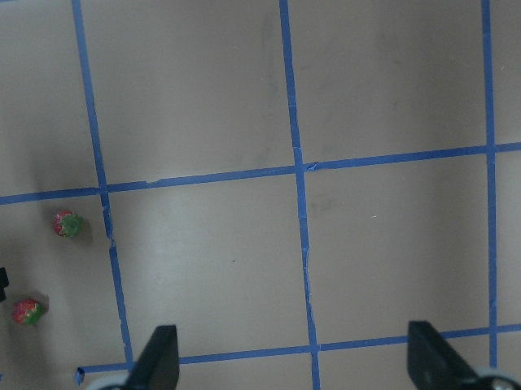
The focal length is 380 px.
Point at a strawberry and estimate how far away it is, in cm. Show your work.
Pixel: (67, 221)
Edges: (67, 210), (67, 236)
Size in the image = 236 - 210 = 26 px
True size ≈ 3.1 cm
Depth = focal length * true size / size in the image = 380 * 3.1 / 26 = 45.3 cm
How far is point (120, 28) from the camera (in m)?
0.45
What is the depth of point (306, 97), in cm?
45.6
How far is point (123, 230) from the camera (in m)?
0.48
